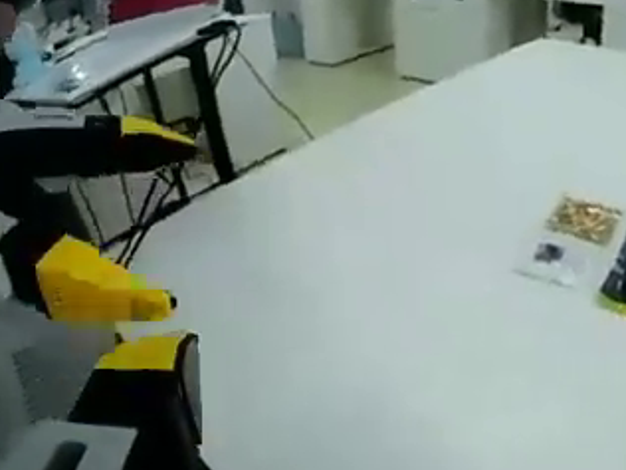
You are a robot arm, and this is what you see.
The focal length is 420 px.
Q: Farther one, the spot at pixel 510,246 or the spot at pixel 389,68?
A: the spot at pixel 389,68
Q: Give me the direct distance from the spot at pixel 317,191 to the spot at pixel 510,246.
A: ~21.8 centimetres
Q: Please tell me the depth of the spot at pixel 567,66 as seen from the camera.
A: ~70.5 centimetres
Q: Can you tell me which is farther away, the spot at pixel 323,119 or the spot at pixel 415,455?
A: the spot at pixel 323,119
Q: What distance separates the spot at pixel 272,183 from the camera?
A: ~49.5 centimetres
